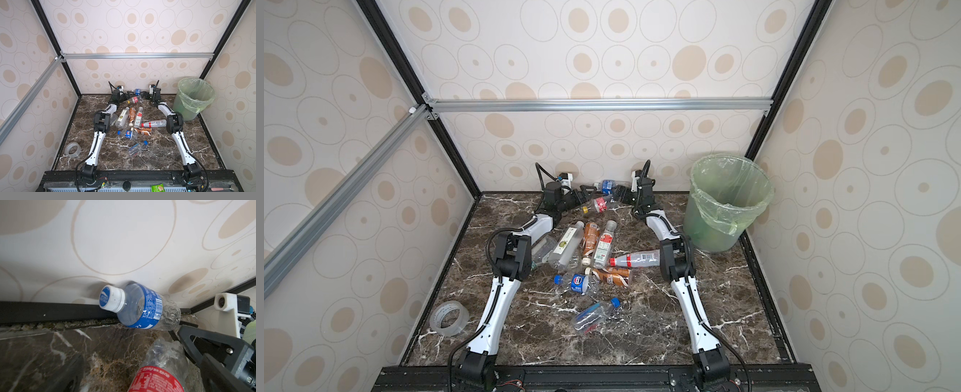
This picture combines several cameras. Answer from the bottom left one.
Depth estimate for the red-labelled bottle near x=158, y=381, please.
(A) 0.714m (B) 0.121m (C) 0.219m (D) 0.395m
B

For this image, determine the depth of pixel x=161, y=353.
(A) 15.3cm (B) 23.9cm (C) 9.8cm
A

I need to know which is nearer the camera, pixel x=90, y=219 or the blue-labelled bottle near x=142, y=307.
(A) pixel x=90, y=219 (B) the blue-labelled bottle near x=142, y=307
A

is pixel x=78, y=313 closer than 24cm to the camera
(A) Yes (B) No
A

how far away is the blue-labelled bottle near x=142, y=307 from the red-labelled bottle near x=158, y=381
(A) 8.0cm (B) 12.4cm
A

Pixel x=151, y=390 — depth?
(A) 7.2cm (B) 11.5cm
B

